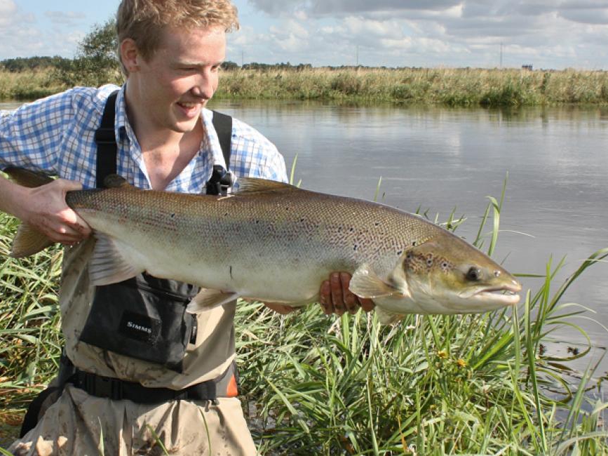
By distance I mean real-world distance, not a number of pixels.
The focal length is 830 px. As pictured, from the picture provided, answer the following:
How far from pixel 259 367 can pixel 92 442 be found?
5.17ft

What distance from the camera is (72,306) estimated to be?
10.0 feet

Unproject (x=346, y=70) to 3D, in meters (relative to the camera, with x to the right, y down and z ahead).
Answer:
(2.23, -8.23, 43.30)

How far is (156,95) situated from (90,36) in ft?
135

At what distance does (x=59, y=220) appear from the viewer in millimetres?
2821

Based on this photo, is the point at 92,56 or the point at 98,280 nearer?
the point at 98,280

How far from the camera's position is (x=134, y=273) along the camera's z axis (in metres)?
2.85

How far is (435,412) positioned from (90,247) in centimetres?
172

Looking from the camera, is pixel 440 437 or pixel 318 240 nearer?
pixel 318 240

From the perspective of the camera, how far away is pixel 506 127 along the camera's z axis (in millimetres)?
20408

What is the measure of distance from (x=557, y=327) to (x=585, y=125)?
16.0 m

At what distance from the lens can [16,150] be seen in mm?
3148

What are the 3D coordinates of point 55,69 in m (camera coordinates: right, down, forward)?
(-13.22, -8.46, 43.43)

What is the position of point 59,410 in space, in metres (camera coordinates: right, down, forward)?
(-0.91, 0.68, 3.05)

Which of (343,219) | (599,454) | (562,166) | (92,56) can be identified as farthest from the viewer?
(92,56)

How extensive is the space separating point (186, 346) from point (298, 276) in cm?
58

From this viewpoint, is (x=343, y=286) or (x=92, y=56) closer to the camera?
(x=343, y=286)

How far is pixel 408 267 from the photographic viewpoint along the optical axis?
105 inches

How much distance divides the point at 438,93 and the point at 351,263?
30.9 meters

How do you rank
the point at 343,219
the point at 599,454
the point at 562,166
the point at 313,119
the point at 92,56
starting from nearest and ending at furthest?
the point at 343,219
the point at 599,454
the point at 562,166
the point at 313,119
the point at 92,56

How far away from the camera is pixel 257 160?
3.17m

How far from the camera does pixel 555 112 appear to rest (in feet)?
84.7

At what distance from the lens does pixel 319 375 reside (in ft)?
13.6
